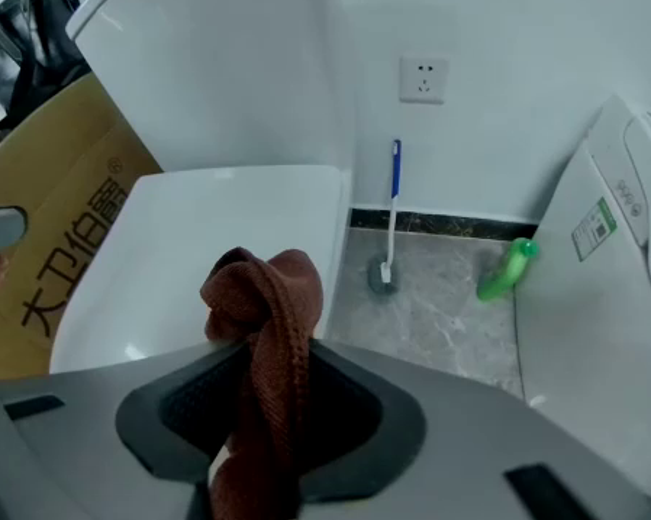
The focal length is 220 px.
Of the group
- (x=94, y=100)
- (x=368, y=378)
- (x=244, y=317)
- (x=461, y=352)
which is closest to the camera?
(x=368, y=378)

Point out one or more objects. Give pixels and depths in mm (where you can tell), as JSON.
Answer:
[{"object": "green bottle", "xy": [509, 267]}, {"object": "toilet brush", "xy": [386, 274], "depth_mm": 582}, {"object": "brown cloth", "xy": [277, 286], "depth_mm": 103}]

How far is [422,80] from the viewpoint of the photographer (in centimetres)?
31.3

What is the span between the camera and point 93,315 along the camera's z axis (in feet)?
0.624

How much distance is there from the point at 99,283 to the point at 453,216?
2.628 ft

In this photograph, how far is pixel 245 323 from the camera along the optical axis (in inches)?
4.15

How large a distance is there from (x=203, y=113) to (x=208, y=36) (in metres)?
0.099

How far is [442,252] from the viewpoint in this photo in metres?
0.646

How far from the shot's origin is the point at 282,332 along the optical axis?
0.091 metres

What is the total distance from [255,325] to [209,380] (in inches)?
1.44

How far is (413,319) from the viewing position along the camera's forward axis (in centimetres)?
56.8

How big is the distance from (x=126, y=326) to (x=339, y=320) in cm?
48.0

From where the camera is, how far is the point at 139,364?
0.060 meters

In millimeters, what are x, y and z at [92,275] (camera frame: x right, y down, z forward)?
(-341, 38, 215)

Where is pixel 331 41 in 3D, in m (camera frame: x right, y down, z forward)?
(0.016, -0.197, 0.145)

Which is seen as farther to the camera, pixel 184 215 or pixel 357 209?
pixel 357 209

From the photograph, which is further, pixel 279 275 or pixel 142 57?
pixel 142 57

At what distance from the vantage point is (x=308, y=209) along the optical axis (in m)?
0.211
